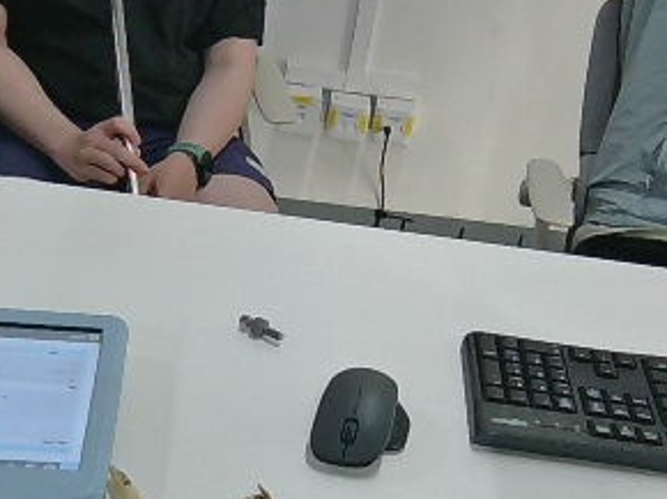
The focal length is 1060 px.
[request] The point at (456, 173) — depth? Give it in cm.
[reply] I'd say 246.5 cm.
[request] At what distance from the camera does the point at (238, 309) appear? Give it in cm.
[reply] I'd say 93.7 cm.
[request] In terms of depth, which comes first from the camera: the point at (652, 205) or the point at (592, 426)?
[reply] It looks like the point at (592, 426) is nearer.
